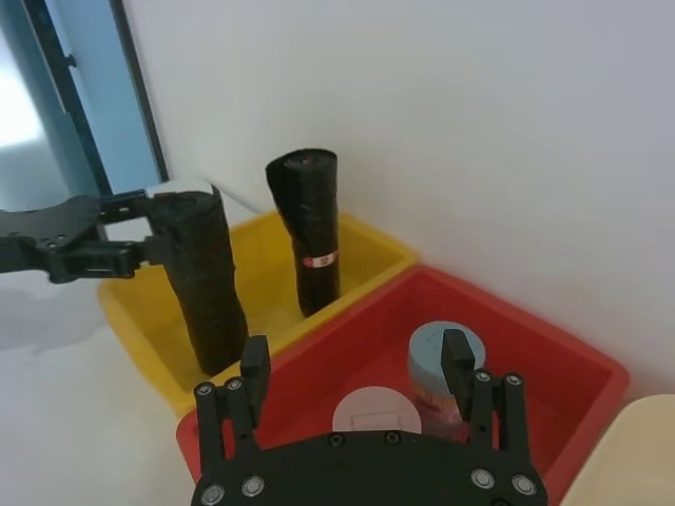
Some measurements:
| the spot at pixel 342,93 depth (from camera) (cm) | 39.3 |
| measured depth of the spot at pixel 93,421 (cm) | 33.0 |
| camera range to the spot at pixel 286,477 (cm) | 10.1 |
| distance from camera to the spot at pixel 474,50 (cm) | 28.6 |
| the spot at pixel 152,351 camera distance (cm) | 29.6 |
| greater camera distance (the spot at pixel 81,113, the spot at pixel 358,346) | spot at pixel 81,113 |
